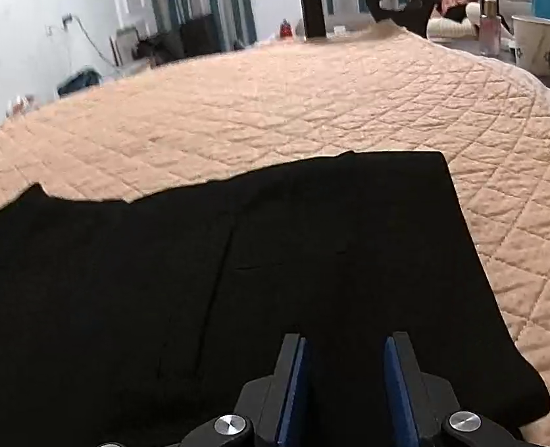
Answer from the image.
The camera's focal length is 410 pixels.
Relative to the camera, pixel 350,258 sits at a depth of 16.2 centimeters.
The 3D distance between the pants at 149,303 and pixel 350,258 comes to 8.8 centimeters.
The nearer to the camera, of the pants at 149,303 and pixel 338,347, is pixel 338,347.
For pixel 286,439 versus pixel 314,99, the deeper object is pixel 314,99.
In the real scene, pixel 89,257 and pixel 286,439 are separated by 17.8 centimeters, point to point.
Comparing how far pixel 264,388 and pixel 426,98 are from the camera, the farther is pixel 426,98.
